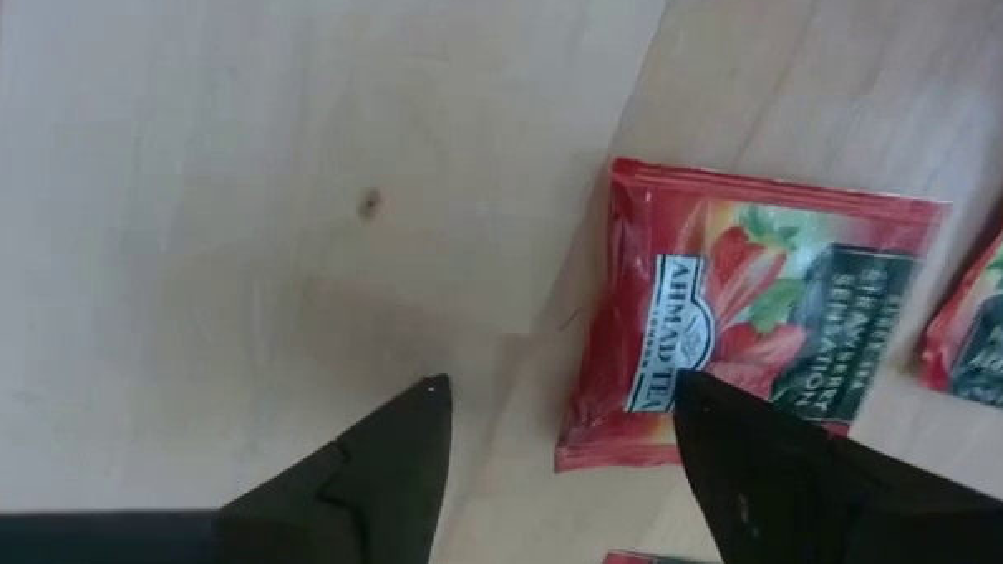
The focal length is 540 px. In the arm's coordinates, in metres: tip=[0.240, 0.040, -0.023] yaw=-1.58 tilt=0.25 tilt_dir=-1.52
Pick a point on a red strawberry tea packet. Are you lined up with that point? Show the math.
Red strawberry tea packet: at (761, 267)
Going straight down, the gripper lands at: (556, 386)
Offset right in the picture ≈ 0.031 m
Offset up in the picture ≈ 0.027 m
Picture right, in the arm's axes = (cos(yaw), sin(yaw)) = (cos(-1.58), sin(-1.58)) = (-0.009, -1.000)
Picture up, in the arm's axes = (-sin(yaw), cos(yaw)) = (1.000, -0.009)
Move = offset right × picture right + offset up × picture up = 0.031 × (-0.009, -1.000) + 0.027 × (1.000, -0.009) = (0.027, -0.031) m
Goal = tip + move = (0.240, 0.040) + (0.027, -0.031) = (0.267, 0.009) m
Distance to move = √(0.027² + (-0.031)²) = 0.041 m
Lined up (within 0.02 m)? 0.041 ≥ 0.02, so no
